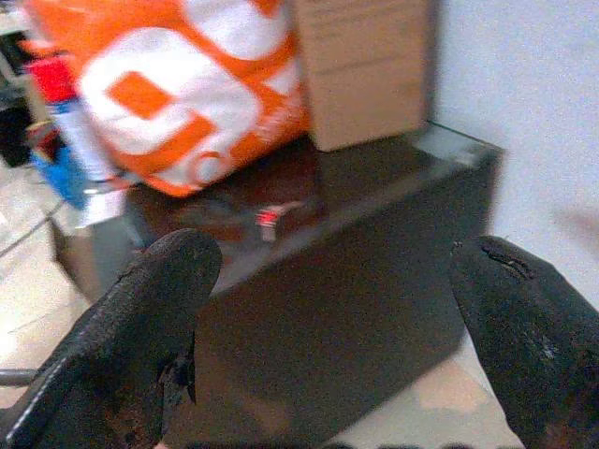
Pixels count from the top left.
Query: Is the keys at pixel column 269, row 216 set back farther from the camera than the point at column 143, row 426?
1. No
2. Yes
Result: 2
Query: The point at column 118, row 114 — depth?
1. 119.8 cm
2. 76.3 cm
3. 48.6 cm
4. 188.2 cm
Result: 3
Query: I want to know how far the point at column 307, row 45 is from the camera.
1. 27.8 cm
2. 50.8 cm
3. 15.2 cm
4. 92.9 cm
Result: 2
Query: Range to the point at column 556, row 385?
1. 6.4 cm
2. 9.6 cm
Result: 1
Query: Is the point at column 580, row 412 farther from the camera than the point at column 146, row 120, or is it the other way around?
1. the point at column 580, row 412
2. the point at column 146, row 120
Result: 2
Query: Compute the depth of the point at column 231, row 102 in camera coordinates.
1. 98.6 cm
2. 185.5 cm
3. 27.8 cm
4. 52.4 cm
Result: 4
